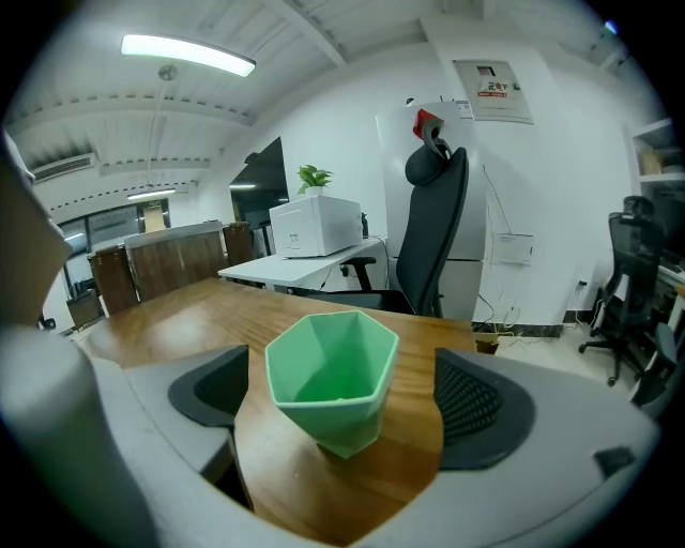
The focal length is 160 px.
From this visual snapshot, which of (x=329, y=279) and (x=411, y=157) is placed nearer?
(x=411, y=157)

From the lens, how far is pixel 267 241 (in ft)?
6.061

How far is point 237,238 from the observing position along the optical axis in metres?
1.313

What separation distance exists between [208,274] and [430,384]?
1.492 m

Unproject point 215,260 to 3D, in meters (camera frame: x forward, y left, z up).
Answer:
(1.150, 0.994, 0.099)

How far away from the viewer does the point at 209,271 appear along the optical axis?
43.65 inches

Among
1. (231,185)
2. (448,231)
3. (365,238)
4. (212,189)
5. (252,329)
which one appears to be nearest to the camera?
(252,329)

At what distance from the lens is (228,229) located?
1.230 metres

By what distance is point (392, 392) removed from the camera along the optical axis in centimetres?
13.2

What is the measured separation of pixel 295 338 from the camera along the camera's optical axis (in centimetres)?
10.2

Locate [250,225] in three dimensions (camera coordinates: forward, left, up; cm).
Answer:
(172.6, 100.2, 55.4)

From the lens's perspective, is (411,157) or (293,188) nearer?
(411,157)

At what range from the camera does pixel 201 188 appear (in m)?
3.319

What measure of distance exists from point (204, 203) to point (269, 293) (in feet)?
15.643

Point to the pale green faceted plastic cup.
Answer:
[330, 378]

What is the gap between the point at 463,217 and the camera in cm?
66.5

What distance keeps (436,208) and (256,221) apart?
1728mm

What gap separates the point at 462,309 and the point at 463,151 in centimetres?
84.3
